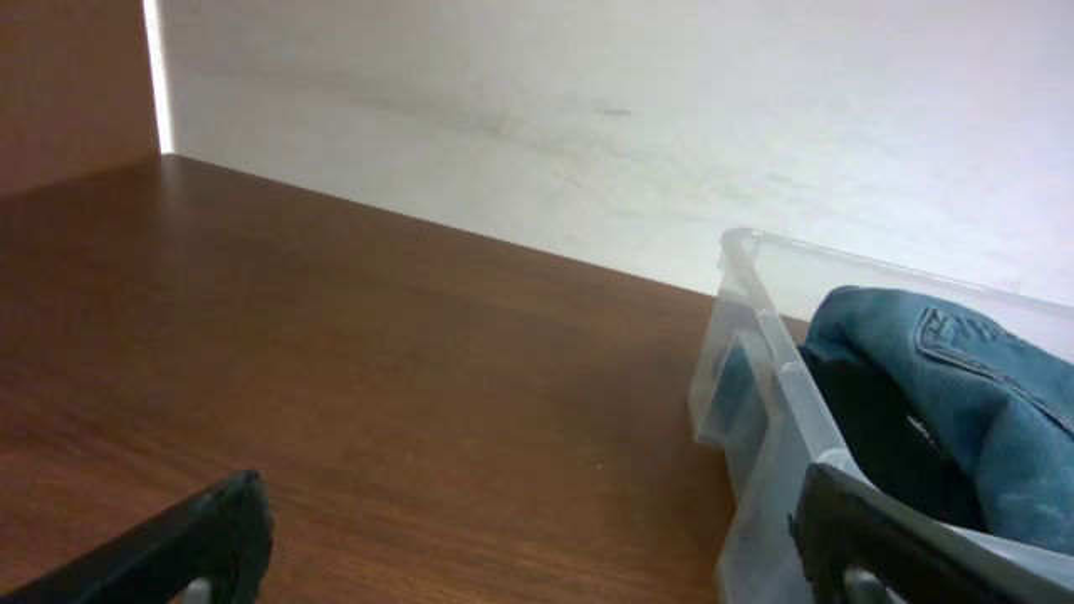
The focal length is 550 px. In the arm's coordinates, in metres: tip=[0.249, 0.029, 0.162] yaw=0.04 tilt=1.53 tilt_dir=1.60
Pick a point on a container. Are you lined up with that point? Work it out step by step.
Container: pixel (796, 270)
Going straight down, the gripper lands: below the image
Error right in the image ~ 0.206 m
Error up in the image ~ 0.298 m
Image right, in the arm's axes = (cos(yaw), sin(yaw)) = (cos(0.04), sin(0.04)) = (0.999, 0.040)
Image up, in the arm's axes = (-sin(yaw), cos(yaw)) = (-0.040, 0.999)
Move = error right * image right + error up * image up = 0.206 * (0.999, 0.040) + 0.298 * (-0.040, 0.999) = (0.194, 0.306) m
Target = tip + move = (0.249, 0.029) + (0.194, 0.306) = (0.443, 0.335) m
Distance to move = sqrt(0.194**2 + 0.306**2) = 0.362 m
Lined up (within 0.02 m)? 0.362 >= 0.02, so no
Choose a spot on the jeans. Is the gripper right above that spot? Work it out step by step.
Jeans: pixel (985, 386)
Going straight down, the gripper lands: below the image
Error right in the image ~ 0.200 m
Error up in the image ~ 0.118 m
Image right, in the arm's axes = (cos(yaw), sin(yaw)) = (cos(0.04), sin(0.04)) = (0.999, 0.040)
Image up, in the arm's axes = (-sin(yaw), cos(yaw)) = (-0.040, 0.999)
Move = error right * image right + error up * image up = 0.200 * (0.999, 0.040) + 0.118 * (-0.040, 0.999) = (0.195, 0.126) m
Target = tip + move = (0.249, 0.029) + (0.195, 0.126) = (0.444, 0.155) m
Distance to move = sqrt(0.195**2 + 0.126**2) = 0.232 m
Lined up (within 0.02 m)? 0.232 >= 0.02, so no
